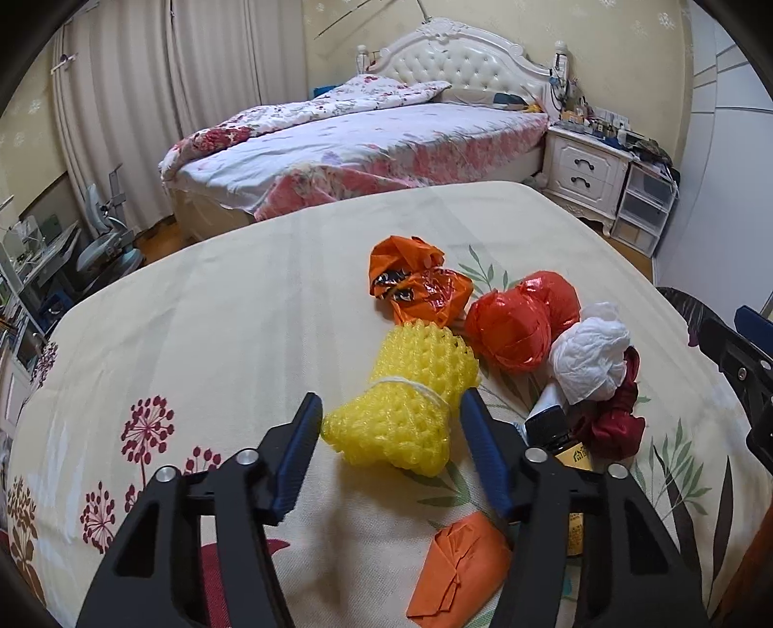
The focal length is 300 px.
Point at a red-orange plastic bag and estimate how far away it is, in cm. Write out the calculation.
Location: (406, 273)
Edges: (392, 305), (443, 255)
Size in pixels = sqrt((443 - 392)^2 + (305 - 255)^2) = 71 px
Physical size: about 4.5 cm
Distance = focal length * physical size / size in pixels = 300 * 4.5 / 71 = 19.0 cm
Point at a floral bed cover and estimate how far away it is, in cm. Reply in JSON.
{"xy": [178, 365], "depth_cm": 17.7}
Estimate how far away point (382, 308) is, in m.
0.20
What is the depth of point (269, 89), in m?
2.00
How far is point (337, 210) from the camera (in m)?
0.31
